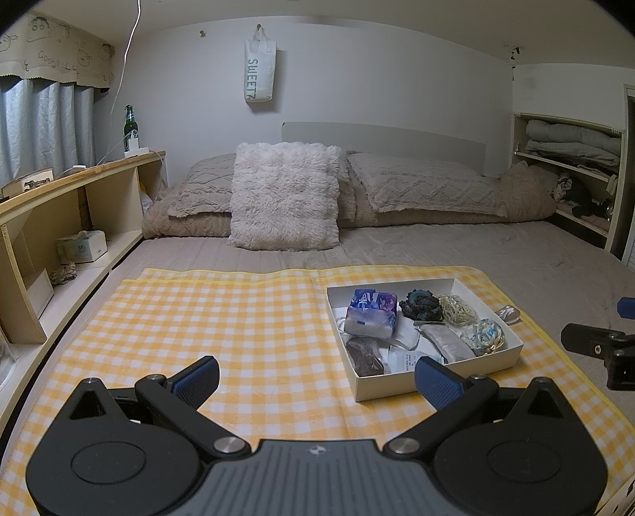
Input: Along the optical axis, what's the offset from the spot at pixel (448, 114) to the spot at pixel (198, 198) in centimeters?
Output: -33.0 cm
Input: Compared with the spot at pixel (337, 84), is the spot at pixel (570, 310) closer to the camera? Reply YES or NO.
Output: YES
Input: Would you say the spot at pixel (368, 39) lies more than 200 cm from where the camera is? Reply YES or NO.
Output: NO
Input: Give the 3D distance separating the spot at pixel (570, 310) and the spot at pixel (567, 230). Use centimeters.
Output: 95.6 cm
